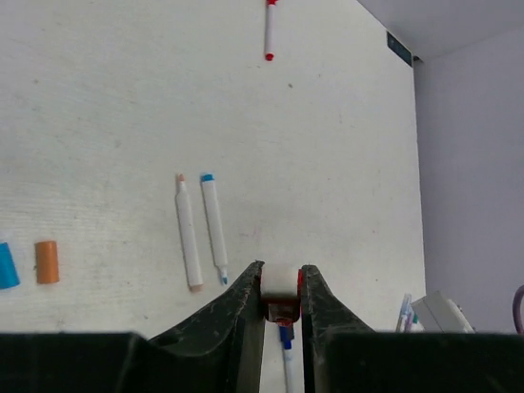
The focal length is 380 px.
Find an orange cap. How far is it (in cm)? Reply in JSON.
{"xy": [48, 267], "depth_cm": 26.6}
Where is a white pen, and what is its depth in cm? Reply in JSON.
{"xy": [208, 184], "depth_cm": 37.6}
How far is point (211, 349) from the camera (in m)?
0.066
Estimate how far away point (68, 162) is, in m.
0.288
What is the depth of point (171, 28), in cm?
36.5
